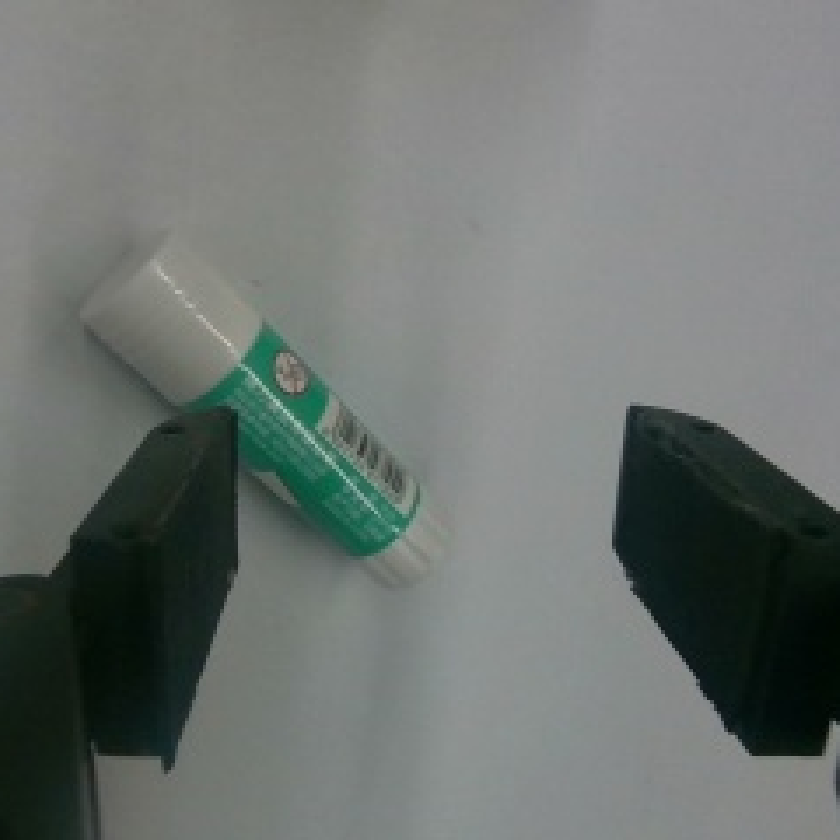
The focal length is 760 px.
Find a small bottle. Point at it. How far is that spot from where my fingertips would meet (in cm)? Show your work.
Where the fingertips would meet: pixel (419, 463), depth ≈ 11.2 cm
Small bottle: pixel (166, 313), depth ≈ 14.1 cm
Forward = object depth − fingertip depth = 14.1 − 11.2 = 2.9 cm
Right of the fingertips ≈ -4.5 cm
Down from the fingertips ≈ -2.6 cm
Distance = √(forward² + right² + down²) = √(2.9² + (-4.5)² + (-2.6)²) = 6.0 cm
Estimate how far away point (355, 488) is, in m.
0.163
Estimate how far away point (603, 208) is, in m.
0.224
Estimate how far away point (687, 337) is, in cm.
25.1
